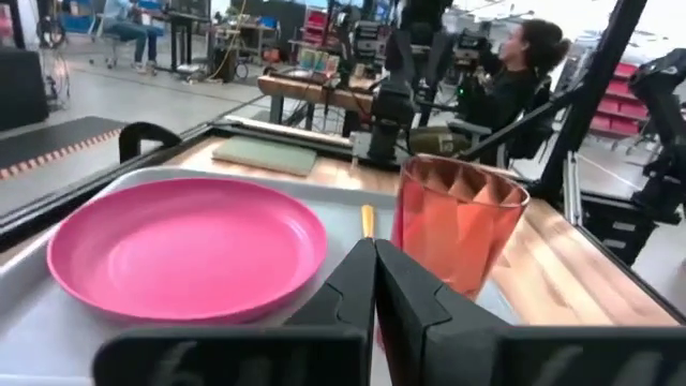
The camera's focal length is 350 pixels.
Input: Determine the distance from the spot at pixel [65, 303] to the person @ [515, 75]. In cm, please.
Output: 209.5 cm
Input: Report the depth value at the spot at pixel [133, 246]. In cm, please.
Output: 35.1 cm
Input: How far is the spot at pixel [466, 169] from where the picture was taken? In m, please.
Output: 0.268 m
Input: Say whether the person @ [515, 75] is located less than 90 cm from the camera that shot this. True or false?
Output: false
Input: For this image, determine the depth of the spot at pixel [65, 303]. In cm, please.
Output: 28.4 cm
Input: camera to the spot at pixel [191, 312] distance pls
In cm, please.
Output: 29.1 cm
